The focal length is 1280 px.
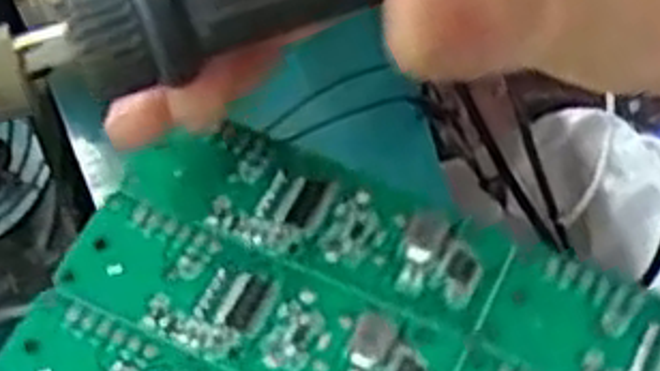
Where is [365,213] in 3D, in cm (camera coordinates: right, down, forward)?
(0.6, 0.5, 22.3)

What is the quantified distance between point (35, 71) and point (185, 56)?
0.022 m

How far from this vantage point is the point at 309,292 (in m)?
0.216

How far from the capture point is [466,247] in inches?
8.63

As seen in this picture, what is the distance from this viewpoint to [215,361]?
21.1 centimetres

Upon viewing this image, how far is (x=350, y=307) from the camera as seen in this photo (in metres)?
0.214

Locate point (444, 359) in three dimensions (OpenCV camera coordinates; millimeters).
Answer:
(19, 28, 210)

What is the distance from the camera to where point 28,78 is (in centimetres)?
18.4

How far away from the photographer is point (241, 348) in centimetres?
21.2

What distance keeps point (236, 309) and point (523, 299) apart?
0.158 ft

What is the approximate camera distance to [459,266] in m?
0.218

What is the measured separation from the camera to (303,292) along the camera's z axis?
0.216 meters

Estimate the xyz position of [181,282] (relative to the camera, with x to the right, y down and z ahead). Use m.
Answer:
(-0.025, 0.016, 0.218)

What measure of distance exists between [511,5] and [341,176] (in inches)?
2.10

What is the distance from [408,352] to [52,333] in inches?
2.33

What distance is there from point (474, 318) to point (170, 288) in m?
0.051

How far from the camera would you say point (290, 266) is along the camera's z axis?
8.62 inches
